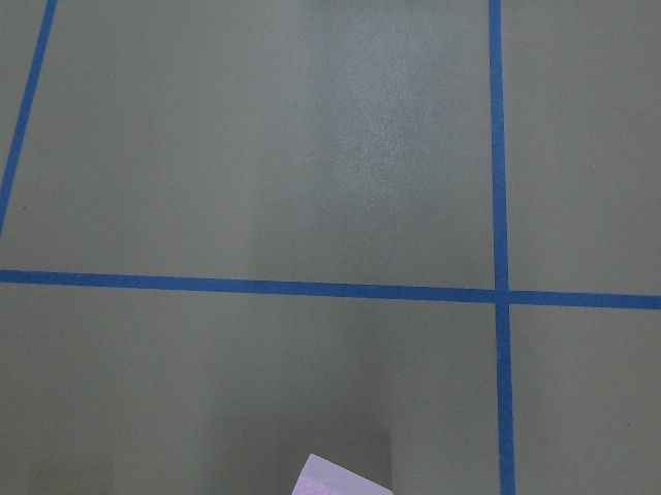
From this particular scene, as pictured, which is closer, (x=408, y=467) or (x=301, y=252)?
(x=408, y=467)

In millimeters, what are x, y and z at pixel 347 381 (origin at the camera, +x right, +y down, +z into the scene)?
(12, 97, 341)

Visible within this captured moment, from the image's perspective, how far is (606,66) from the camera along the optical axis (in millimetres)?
384

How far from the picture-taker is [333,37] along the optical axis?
40.8cm

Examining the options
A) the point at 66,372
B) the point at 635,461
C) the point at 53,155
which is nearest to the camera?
the point at 635,461

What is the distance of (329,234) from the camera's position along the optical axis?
1.206 ft

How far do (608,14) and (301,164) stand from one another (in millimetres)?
286

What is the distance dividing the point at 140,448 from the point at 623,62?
476 millimetres

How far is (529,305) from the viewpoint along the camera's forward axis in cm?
34.5

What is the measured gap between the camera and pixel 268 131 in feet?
1.284

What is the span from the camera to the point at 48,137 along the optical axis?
405 mm

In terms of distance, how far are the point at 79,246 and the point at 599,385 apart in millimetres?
402

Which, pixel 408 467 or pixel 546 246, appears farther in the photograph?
pixel 546 246

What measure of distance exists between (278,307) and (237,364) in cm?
5.1

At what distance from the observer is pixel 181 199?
383 mm

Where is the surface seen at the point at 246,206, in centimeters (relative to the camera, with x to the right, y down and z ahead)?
(-6.7, -3.1, 37.7)

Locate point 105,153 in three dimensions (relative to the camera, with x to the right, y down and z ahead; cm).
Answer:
(-18.8, -7.7, 39.7)

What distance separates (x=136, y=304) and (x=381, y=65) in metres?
0.276

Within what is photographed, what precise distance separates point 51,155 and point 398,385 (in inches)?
13.36

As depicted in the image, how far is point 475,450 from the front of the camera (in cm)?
32.5

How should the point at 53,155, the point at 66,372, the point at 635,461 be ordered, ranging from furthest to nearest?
1. the point at 53,155
2. the point at 66,372
3. the point at 635,461

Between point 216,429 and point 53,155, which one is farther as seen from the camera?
point 53,155

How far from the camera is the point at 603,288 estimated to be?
344 millimetres
